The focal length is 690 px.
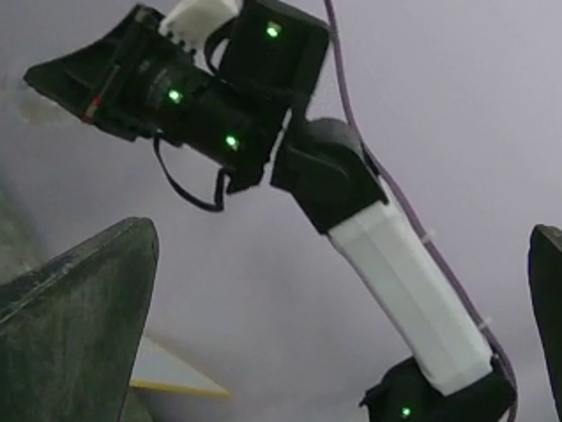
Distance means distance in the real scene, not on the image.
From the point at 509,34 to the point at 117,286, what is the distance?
826 millimetres

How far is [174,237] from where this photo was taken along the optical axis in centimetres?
98.9

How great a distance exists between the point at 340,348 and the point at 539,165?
35.4 centimetres

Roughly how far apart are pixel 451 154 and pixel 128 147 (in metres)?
0.45

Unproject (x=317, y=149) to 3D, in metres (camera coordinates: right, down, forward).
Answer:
(0.026, -0.044, 0.490)

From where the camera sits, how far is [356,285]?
0.92 metres

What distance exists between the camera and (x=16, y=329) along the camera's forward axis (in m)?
0.10

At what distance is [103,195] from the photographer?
3.335 ft

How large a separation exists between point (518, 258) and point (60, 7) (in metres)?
0.74

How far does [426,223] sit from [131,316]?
802mm

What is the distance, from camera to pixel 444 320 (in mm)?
543

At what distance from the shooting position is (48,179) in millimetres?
1041

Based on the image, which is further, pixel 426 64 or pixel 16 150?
pixel 16 150

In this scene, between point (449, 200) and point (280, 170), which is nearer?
point (280, 170)

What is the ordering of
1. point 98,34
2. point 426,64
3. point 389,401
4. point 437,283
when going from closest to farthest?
1. point 437,283
2. point 389,401
3. point 426,64
4. point 98,34

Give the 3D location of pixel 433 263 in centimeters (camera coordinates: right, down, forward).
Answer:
(12.1, 4.2, 54.5)

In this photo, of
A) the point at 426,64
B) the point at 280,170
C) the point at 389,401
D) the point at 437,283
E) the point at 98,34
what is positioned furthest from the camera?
the point at 98,34

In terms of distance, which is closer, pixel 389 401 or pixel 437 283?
pixel 437 283

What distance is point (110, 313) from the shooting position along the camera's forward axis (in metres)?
0.13

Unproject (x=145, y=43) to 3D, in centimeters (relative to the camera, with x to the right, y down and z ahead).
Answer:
(-10.0, -12.5, 51.5)

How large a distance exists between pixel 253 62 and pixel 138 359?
487 millimetres

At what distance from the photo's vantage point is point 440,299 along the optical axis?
540mm

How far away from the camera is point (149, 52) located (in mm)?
518
